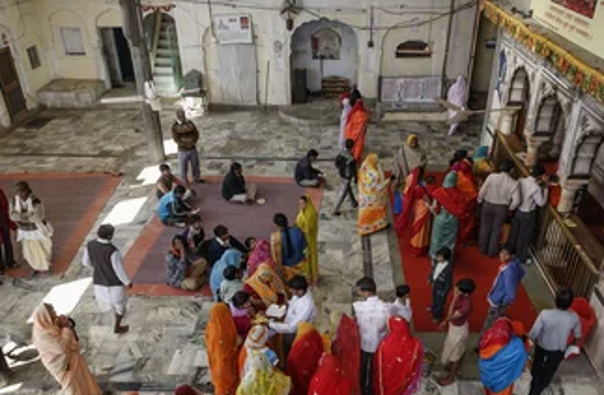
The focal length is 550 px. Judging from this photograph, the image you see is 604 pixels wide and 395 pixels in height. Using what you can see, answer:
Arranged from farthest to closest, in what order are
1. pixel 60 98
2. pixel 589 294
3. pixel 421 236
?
pixel 60 98, pixel 421 236, pixel 589 294

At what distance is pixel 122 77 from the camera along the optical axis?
18.0 meters

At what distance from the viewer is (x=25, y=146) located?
13756 millimetres

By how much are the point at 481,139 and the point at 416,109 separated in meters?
3.07

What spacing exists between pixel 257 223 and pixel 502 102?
5231 millimetres

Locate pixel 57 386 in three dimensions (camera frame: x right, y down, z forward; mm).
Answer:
(-2828, 2202, 6448)

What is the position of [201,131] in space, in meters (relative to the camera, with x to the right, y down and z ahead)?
(-2.52, -1.63, 14.21)

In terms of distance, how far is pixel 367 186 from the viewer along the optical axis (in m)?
9.02

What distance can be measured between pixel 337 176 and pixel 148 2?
8.46 metres

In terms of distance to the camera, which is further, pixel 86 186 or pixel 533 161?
pixel 86 186

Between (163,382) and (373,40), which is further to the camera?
(373,40)

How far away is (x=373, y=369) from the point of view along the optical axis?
5636 mm

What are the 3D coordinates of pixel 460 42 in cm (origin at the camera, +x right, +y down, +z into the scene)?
(433, -418, 1493)

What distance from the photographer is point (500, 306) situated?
6.31 m

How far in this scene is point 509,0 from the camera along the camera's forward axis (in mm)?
10039

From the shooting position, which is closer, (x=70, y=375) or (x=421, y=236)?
(x=70, y=375)

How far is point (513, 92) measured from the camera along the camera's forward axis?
397 inches

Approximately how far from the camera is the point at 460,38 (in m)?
14.9

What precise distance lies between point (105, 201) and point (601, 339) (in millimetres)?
8781

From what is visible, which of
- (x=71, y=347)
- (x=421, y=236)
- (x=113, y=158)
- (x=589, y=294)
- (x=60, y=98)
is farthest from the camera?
(x=60, y=98)

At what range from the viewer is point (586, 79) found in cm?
647

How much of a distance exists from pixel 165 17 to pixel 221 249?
1240 centimetres

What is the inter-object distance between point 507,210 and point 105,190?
302 inches
